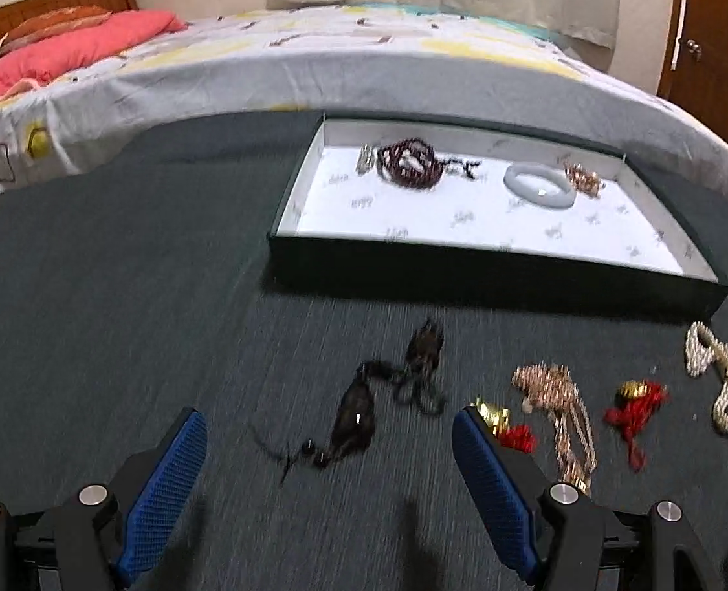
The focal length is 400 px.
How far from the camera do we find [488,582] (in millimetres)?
116

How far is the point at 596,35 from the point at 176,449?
2192 mm

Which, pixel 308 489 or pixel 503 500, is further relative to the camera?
pixel 308 489

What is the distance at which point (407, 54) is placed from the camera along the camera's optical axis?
49.0 cm

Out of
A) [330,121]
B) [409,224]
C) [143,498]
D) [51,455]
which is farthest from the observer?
[330,121]

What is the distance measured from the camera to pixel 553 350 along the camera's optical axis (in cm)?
19.9

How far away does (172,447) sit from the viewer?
0.284 ft

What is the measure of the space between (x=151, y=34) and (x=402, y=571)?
5.367 feet

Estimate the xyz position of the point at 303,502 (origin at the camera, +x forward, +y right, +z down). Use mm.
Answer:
(139, -23, 80)

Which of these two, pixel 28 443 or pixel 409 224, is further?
pixel 409 224

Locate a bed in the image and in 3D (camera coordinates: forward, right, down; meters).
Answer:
[330,63], at (0.504, -0.041, -0.334)

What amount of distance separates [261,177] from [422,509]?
0.29 meters

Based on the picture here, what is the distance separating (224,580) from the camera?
112 millimetres

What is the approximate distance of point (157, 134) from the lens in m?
0.48

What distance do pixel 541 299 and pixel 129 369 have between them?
9.22 inches

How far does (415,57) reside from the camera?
0.49 m

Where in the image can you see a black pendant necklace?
(356, 412)

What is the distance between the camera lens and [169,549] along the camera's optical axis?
11.8 centimetres

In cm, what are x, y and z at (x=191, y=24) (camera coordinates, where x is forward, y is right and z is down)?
(145.3, -78.4, -131.2)
